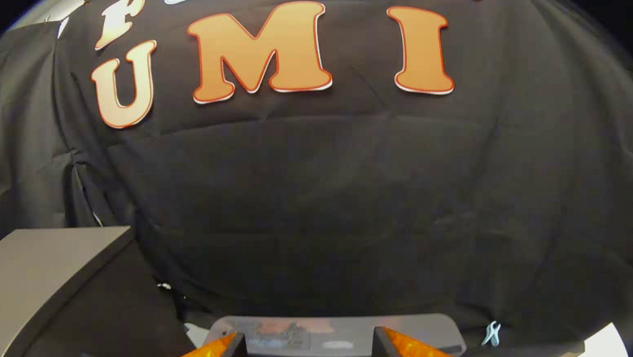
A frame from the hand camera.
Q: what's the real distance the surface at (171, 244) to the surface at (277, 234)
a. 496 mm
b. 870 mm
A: a
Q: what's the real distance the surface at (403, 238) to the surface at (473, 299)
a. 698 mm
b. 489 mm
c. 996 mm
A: b
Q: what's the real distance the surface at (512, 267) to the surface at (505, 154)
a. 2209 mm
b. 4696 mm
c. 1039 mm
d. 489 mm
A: d
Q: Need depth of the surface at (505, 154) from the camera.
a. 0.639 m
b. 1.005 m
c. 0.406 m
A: a
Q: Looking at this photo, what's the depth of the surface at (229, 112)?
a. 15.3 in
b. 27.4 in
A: b
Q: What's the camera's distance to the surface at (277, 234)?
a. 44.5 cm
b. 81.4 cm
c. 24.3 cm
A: b
